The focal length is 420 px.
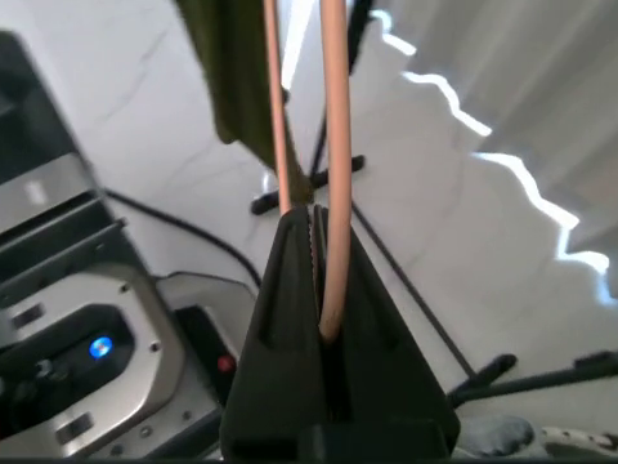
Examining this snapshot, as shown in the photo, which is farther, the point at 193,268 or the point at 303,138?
the point at 303,138

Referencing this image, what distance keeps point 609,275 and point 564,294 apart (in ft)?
0.474

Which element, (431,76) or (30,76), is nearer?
(30,76)

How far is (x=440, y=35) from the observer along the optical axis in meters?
1.447

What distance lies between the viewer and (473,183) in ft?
4.611

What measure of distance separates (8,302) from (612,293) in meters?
1.478

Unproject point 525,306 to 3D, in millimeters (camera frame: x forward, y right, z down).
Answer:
(1239, 621, 213)

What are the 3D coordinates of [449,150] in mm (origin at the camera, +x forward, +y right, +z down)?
(1455, 477, -278)

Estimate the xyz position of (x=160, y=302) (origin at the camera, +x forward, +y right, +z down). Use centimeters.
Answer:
(37.5, -13.7, 6.5)

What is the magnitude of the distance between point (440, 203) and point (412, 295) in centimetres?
33.9

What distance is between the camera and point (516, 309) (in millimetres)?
1231

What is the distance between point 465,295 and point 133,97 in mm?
1242

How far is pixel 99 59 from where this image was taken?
4.719 ft

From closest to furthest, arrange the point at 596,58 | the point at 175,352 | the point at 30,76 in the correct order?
the point at 175,352 < the point at 30,76 < the point at 596,58

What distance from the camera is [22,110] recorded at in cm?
41.8

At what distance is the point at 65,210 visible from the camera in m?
0.385

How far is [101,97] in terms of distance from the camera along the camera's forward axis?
1370 millimetres

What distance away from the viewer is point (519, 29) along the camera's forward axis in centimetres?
122.1

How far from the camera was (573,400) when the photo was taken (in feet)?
3.739

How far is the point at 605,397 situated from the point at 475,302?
39.9 centimetres

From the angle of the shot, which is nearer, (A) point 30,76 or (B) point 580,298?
(A) point 30,76

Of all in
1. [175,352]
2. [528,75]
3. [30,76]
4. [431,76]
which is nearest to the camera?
[175,352]

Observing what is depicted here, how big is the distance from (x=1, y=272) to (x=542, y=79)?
134.2cm
